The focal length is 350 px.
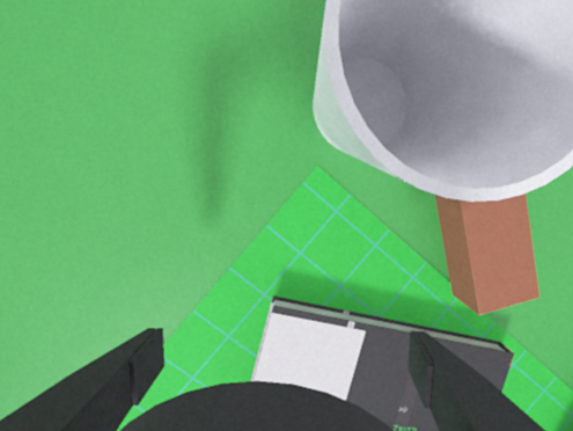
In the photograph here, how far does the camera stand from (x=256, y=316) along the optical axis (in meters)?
0.199

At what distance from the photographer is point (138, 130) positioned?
181mm

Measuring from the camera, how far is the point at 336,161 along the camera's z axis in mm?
188

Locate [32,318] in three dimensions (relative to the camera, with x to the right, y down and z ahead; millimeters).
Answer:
(-129, 52, 195)

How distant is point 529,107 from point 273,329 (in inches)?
5.90

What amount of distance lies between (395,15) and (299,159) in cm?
8.2

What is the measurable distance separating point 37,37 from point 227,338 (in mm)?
176

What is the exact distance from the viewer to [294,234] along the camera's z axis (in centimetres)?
19.3

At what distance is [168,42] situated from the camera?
0.174 metres

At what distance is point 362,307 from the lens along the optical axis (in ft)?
0.661

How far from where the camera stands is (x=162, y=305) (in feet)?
0.645

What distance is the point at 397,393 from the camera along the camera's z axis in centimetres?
19.6

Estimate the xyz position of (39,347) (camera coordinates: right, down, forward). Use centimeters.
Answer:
(-12.7, 6.8, 19.7)

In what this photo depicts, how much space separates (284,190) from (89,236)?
0.333ft

